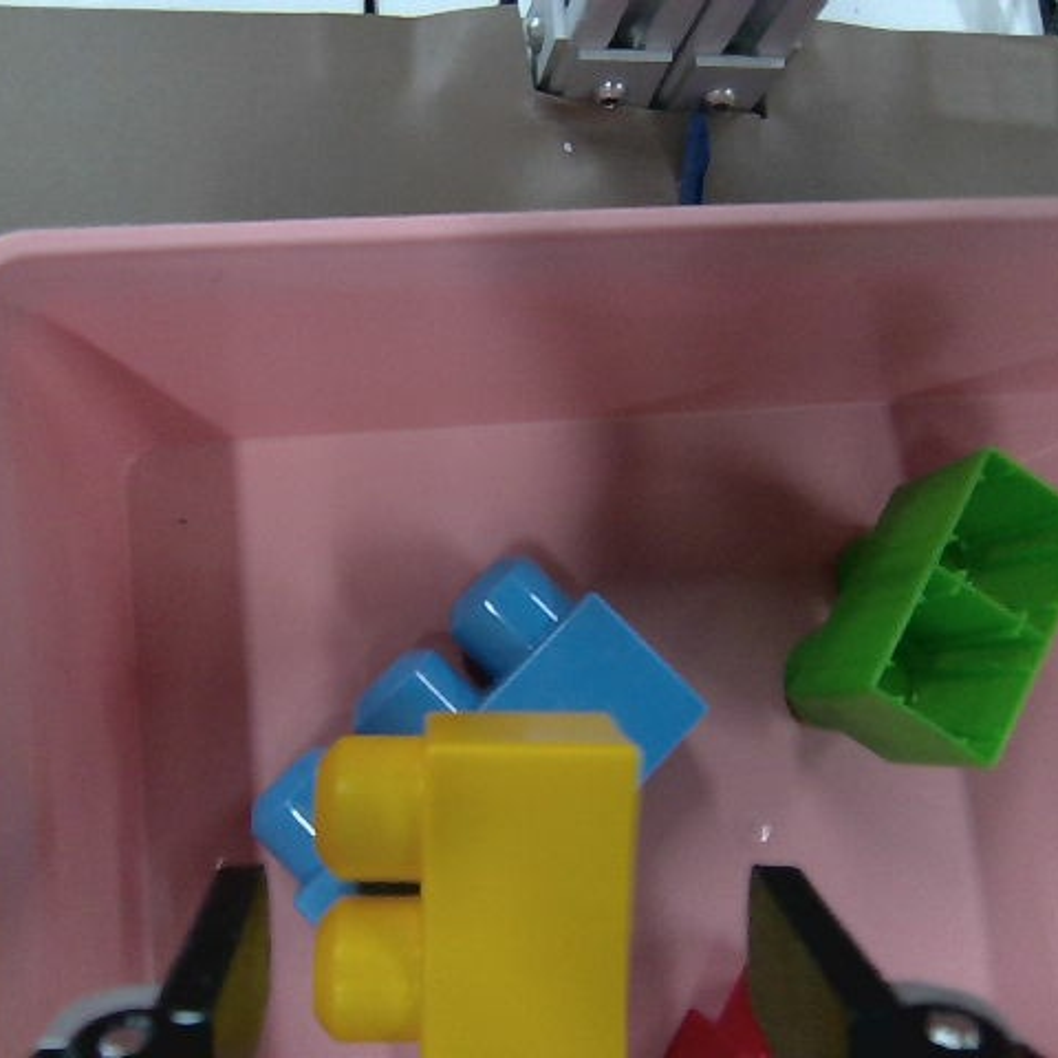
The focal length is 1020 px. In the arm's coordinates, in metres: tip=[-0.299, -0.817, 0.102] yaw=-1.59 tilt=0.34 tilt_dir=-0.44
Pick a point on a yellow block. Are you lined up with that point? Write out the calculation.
Yellow block: at (505, 810)
Spot straight below the gripper: (519, 899)
Error right in the picture: about -0.005 m
Error up in the picture: about 0.015 m
Picture right, in the arm's axes = (cos(yaw), sin(yaw)) = (cos(-1.59), sin(-1.59)) = (-0.019, -1.000)
Picture up, in the arm's axes = (-sin(yaw), cos(yaw)) = (1.000, -0.019)
Move = error right * picture right + error up * picture up = -0.005 * (-0.019, -1.000) + 0.015 * (1.000, -0.019) = (0.015, 0.005) m
New position = tip + move = (-0.299, -0.817) + (0.015, 0.005) = (-0.284, -0.812) m
Distance to move = sqrt(0.015^2 + 0.005^2) = 0.016 m
Lined up (within 0.02 m)? 0.016 < 0.02, so yes
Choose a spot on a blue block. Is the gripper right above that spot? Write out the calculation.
Blue block: at (549, 651)
Spot straight below the gripper: (519, 899)
Error right in the picture: about 0.021 m
Error up in the picture: about 0.043 m
Picture right, in the arm's axes = (cos(yaw), sin(yaw)) = (cos(-1.59), sin(-1.59)) = (-0.019, -1.000)
Picture up, in the arm's axes = (-sin(yaw), cos(yaw)) = (1.000, -0.019)
Move = error right * picture right + error up * picture up = 0.021 * (-0.019, -1.000) + 0.043 * (1.000, -0.019) = (0.043, -0.022) m
New position = tip + move = (-0.299, -0.817) + (0.043, -0.022) = (-0.256, -0.839) m
Distance to move = sqrt(0.043^2 + (-0.022)^2) = 0.048 m
Lined up (within 0.02 m)? 0.048 >= 0.02, so no
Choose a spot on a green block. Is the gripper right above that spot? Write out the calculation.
Green block: at (922, 666)
Spot straight below the gripper: (519, 899)
Error right in the picture: about 0.113 m
Error up in the picture: about 0.039 m
Picture right, in the arm's axes = (cos(yaw), sin(yaw)) = (cos(-1.59), sin(-1.59)) = (-0.019, -1.000)
Picture up, in the arm's axes = (-sin(yaw), cos(yaw)) = (1.000, -0.019)
Move = error right * picture right + error up * picture up = 0.113 * (-0.019, -1.000) + 0.039 * (1.000, -0.019) = (0.037, -0.114) m
New position = tip + move = (-0.299, -0.817) + (0.037, -0.114) = (-0.262, -0.931) m
Distance to move = sqrt(0.037^2 + (-0.114)^2) = 0.120 m
Lined up (within 0.02 m)? 0.120 >= 0.02, so no
